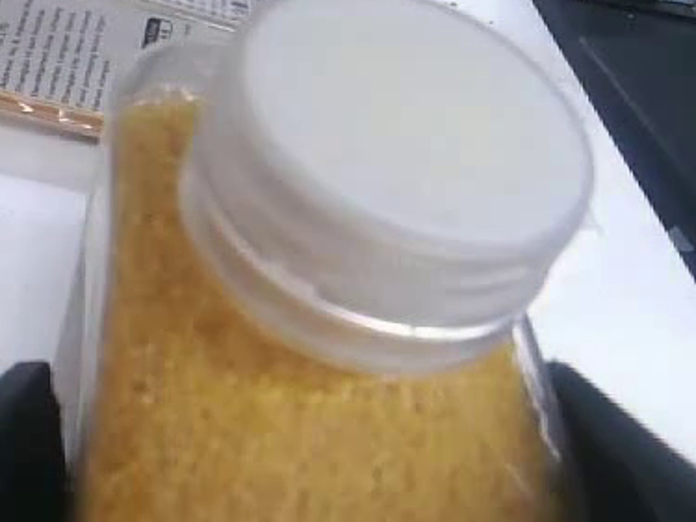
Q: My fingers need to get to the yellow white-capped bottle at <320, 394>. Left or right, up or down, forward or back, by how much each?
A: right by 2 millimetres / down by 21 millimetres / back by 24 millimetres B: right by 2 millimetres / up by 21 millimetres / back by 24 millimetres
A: B
